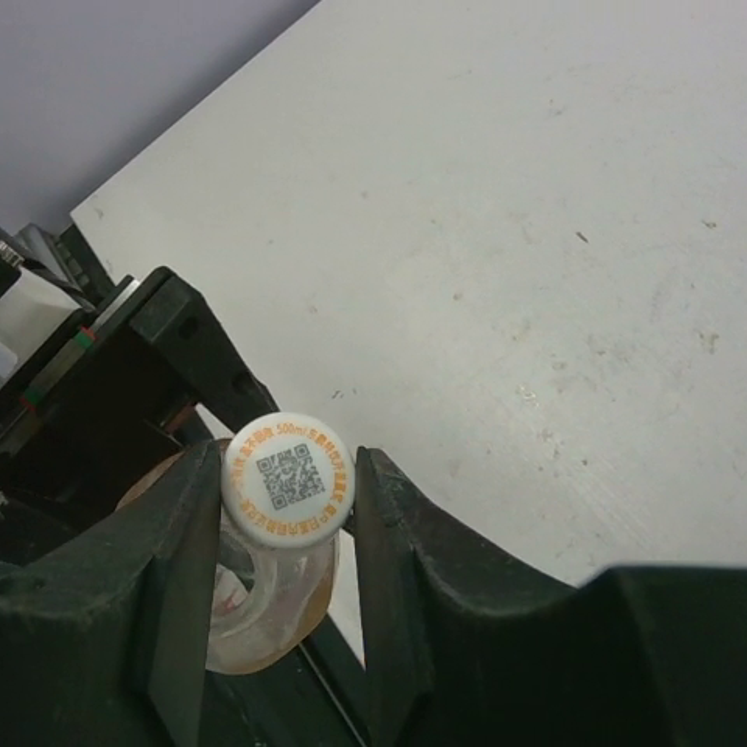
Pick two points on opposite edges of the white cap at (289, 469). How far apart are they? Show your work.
Physical size: about 2.8 cm
Opposite edges: (289, 413), (289, 548)
Size in the image = 548 - 413 = 135 px
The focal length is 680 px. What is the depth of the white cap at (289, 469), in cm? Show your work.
Distance = focal length * physical size / size in the image = 680 * 2.8 / 135 = 14.1 cm
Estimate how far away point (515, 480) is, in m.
0.509
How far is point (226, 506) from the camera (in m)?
0.136
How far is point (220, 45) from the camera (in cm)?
71.5
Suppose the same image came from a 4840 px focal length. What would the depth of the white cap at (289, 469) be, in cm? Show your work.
Distance = focal length * physical size / size in the image = 4840 * 2.8 / 135 = 100.4 cm
